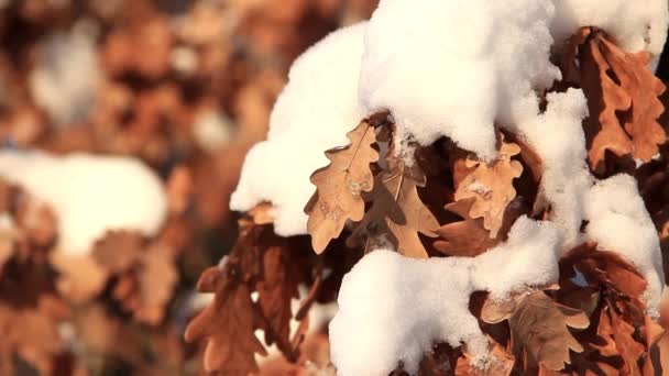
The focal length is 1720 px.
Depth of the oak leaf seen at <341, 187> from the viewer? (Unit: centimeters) 113
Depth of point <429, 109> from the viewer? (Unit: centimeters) 113
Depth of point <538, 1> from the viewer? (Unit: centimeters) 116
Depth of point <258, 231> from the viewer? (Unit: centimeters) 127
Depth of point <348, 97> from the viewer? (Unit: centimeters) 122
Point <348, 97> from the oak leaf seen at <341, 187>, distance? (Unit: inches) 4
